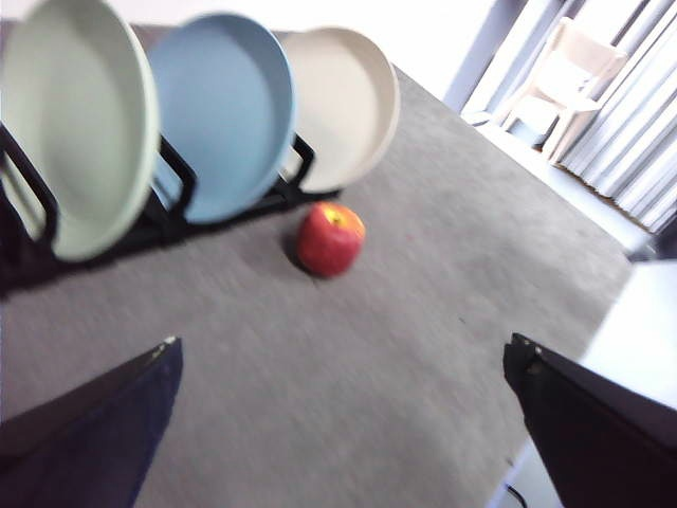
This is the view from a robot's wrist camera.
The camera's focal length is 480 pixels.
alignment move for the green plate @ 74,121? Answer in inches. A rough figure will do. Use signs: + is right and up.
-9, 1

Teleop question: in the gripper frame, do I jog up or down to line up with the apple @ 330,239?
down

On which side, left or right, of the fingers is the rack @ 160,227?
left

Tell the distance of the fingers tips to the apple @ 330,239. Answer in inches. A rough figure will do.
14

